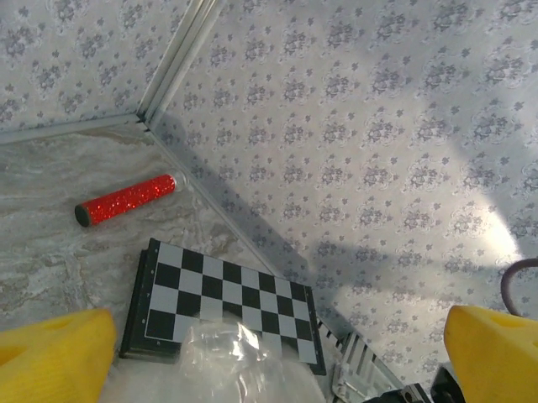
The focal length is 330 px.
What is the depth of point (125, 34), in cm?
58.8
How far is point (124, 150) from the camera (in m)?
0.681
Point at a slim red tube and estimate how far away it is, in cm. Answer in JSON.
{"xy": [94, 211], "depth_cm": 51.4}
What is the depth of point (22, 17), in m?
0.439
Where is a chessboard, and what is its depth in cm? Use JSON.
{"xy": [186, 287], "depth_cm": 52.9}
